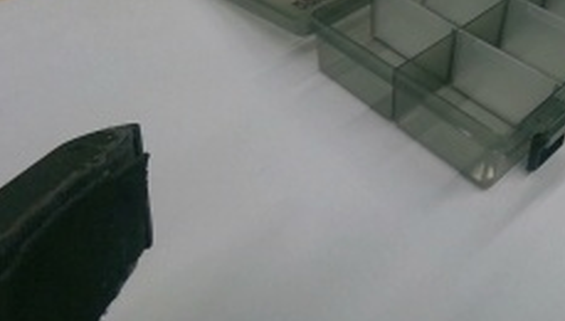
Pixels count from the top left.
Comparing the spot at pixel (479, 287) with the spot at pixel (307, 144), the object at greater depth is the spot at pixel (307, 144).
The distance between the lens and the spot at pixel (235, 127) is 11.8 inches.
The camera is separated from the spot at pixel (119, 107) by 12.6 inches.
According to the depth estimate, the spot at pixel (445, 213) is 9.8 inches from the camera.
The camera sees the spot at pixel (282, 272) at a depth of 9.5 inches.
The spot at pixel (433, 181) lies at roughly 10.3 inches from the camera.
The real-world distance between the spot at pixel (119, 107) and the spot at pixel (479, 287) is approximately 8.5 inches.
